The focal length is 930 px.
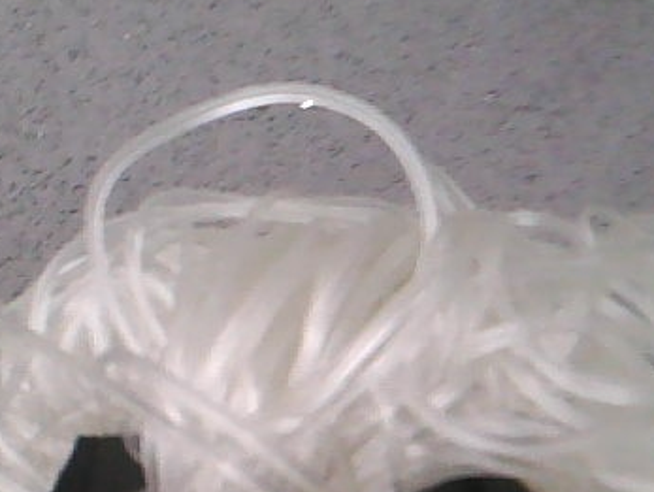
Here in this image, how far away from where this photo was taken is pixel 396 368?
4.24 inches

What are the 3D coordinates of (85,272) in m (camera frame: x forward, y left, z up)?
(0.136, 0.036, -0.004)

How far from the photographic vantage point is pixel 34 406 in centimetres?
12.9

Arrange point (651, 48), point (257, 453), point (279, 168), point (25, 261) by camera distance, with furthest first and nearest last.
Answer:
point (651, 48), point (279, 168), point (25, 261), point (257, 453)

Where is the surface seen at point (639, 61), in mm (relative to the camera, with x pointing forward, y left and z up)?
(520, -168, 100)

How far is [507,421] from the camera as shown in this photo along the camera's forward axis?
0.109 metres

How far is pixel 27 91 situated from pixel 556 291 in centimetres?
36.1

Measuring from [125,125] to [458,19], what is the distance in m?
0.199

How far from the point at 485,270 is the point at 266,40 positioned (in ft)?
1.255

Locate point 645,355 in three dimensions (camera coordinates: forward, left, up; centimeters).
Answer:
(12.5, -4.1, -1.4)

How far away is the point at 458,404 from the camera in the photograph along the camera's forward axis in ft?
0.360

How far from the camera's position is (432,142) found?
1.492 ft

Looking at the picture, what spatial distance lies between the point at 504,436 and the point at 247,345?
3.1 centimetres

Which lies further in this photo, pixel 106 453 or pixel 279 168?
pixel 279 168

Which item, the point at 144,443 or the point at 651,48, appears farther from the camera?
the point at 651,48

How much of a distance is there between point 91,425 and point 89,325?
1.3 cm

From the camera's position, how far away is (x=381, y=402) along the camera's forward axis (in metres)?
0.106

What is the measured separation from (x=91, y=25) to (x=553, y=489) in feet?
1.327

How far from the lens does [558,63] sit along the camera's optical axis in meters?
0.508

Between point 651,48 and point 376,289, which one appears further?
point 651,48

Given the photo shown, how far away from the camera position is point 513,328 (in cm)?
11.3

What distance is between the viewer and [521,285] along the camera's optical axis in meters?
0.118

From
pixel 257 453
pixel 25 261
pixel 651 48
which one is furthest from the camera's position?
pixel 651 48
